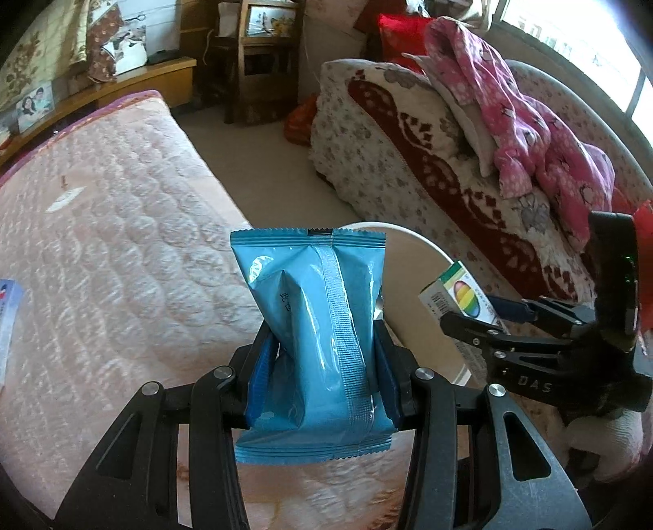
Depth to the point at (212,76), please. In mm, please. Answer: Somewhere near 1070 millimeters.
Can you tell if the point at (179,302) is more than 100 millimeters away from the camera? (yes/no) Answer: Yes
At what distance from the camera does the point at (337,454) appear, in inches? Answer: It's 3.3 inches away.
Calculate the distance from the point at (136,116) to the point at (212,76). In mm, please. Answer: I get 1180 millimeters.
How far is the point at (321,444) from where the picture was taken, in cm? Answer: Maybe 8.2 centimeters.
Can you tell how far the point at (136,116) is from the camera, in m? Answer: Approximately 0.310 meters.
